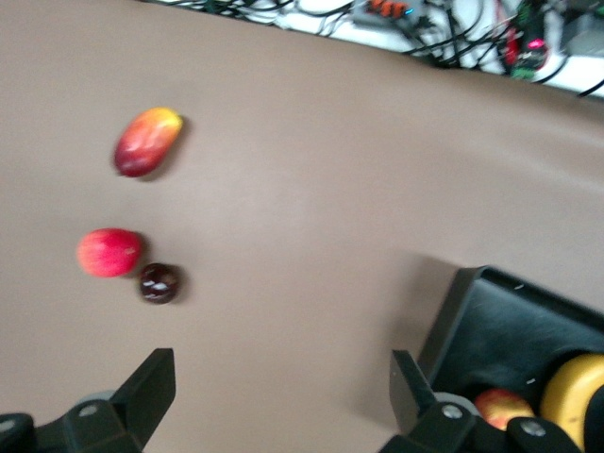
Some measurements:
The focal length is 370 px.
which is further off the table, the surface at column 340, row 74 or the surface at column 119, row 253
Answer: surface at column 119, row 253
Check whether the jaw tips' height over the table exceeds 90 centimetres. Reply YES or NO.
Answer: NO
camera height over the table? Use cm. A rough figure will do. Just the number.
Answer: 54
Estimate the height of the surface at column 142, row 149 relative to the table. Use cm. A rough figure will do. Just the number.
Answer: 5
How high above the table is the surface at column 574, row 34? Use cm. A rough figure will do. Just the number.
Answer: 4
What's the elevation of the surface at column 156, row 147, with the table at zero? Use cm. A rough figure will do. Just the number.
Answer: 4
